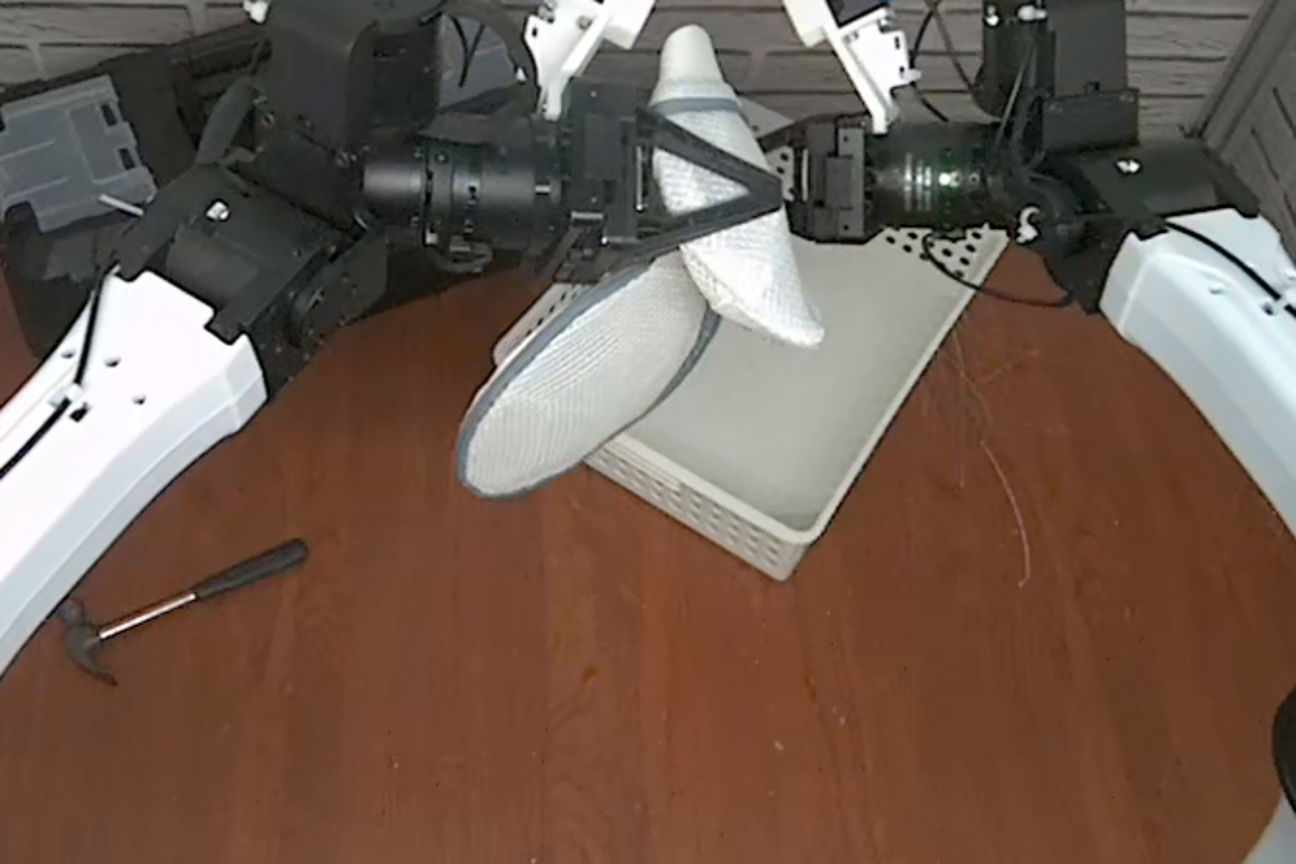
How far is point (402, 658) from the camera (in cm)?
92.8
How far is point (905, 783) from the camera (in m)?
0.88
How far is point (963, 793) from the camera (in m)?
0.88
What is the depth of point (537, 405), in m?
0.65
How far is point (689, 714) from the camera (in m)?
0.90
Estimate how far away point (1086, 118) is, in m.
0.67
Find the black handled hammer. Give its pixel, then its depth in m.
(81, 625), 0.927 m
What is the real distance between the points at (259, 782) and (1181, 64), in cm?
95.8
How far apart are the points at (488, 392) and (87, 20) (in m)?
0.70
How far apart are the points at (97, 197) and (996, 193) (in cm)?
57.7
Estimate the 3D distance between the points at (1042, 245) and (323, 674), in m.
0.54
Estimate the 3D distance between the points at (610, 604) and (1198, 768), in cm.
38.1
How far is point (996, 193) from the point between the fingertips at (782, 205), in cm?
12.9
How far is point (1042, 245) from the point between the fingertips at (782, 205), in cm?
12.9
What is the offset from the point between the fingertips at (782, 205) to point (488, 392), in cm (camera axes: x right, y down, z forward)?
-12.7, 8.4, 3.1
